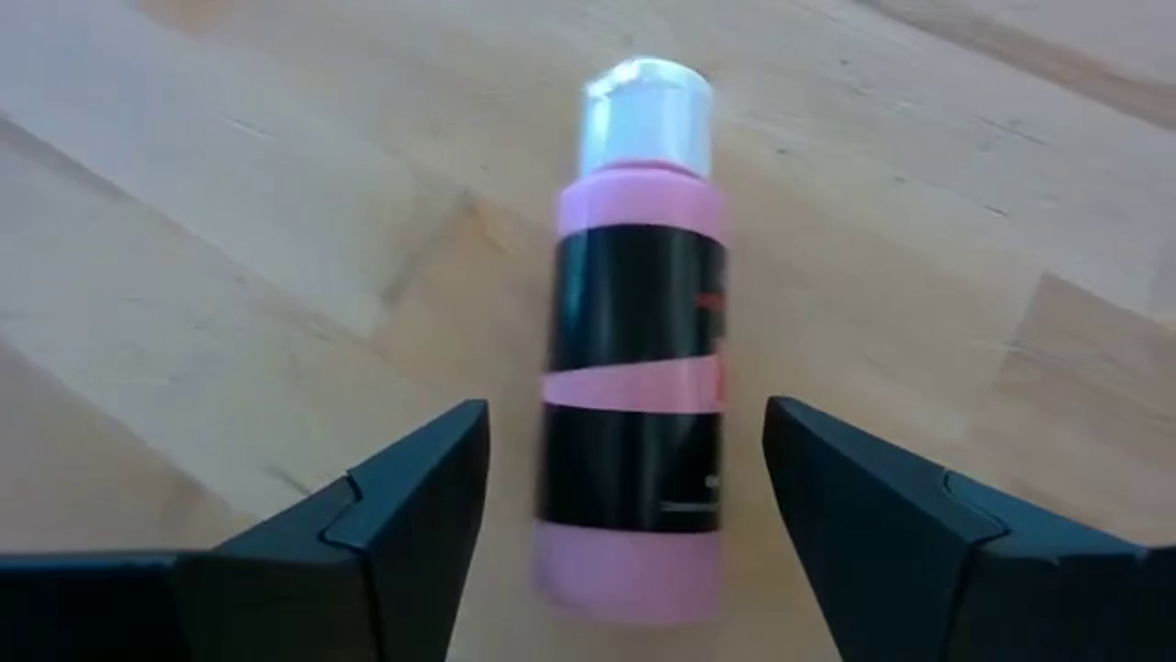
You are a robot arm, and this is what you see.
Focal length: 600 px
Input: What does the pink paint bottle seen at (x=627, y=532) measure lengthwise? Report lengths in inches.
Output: Approximately 3.9 in
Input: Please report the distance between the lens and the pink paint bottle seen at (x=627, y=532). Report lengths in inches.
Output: Approximately 3.6 in
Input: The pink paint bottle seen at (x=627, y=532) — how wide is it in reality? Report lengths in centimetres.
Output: Approximately 3.0 cm
